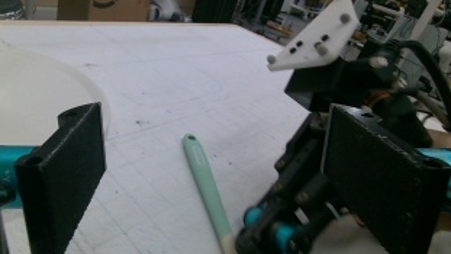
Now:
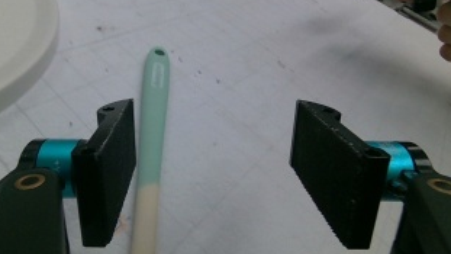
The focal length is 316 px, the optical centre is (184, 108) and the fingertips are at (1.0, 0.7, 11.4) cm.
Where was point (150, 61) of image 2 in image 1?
[188, 144]
